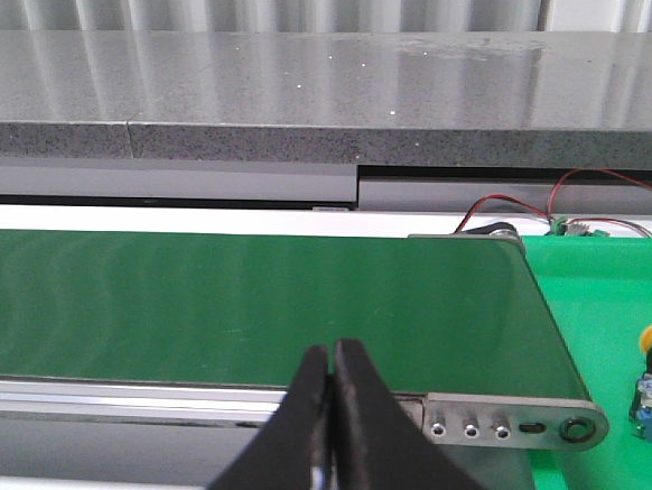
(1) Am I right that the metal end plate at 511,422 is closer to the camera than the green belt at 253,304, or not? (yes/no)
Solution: Yes.
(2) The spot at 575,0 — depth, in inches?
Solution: 37.2 inches.
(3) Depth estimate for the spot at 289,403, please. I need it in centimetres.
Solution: 8.8 centimetres.
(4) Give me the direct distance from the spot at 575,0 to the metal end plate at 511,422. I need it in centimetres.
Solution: 91.9 centimetres.
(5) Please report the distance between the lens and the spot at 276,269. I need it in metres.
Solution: 0.351 metres.
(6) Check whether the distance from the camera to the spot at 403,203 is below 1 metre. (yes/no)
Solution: Yes.
